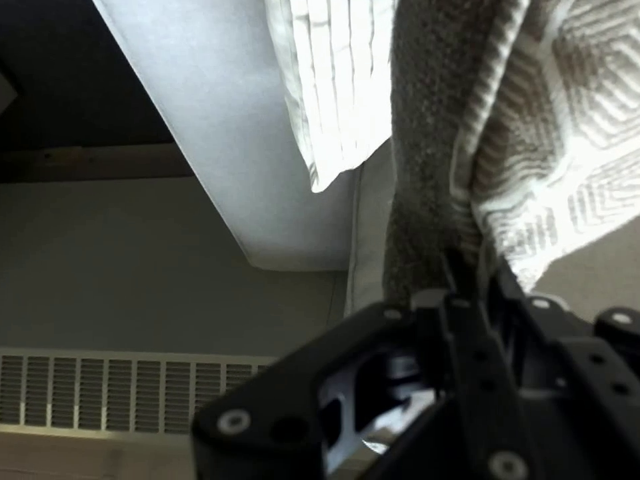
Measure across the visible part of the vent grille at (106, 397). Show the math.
Physical span ≈ 13.6 cm
Opposite edges: (106, 431), (108, 352)
Apparent span = sqrt((108 - 106)^2 + (431 - 352)^2) = 79 px
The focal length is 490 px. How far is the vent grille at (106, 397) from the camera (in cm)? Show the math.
Distance from the camera = focal length * physical span / apparent span = 490 * 13.6 / 79 = 84.4 cm
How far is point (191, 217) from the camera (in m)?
1.025
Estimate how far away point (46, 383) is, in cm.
86.0
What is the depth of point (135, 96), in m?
1.185
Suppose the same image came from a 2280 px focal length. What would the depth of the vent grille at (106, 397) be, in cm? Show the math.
Distance from the camera = focal length * physical span / apparent span = 2280 * 13.6 / 79 = 392.5 cm
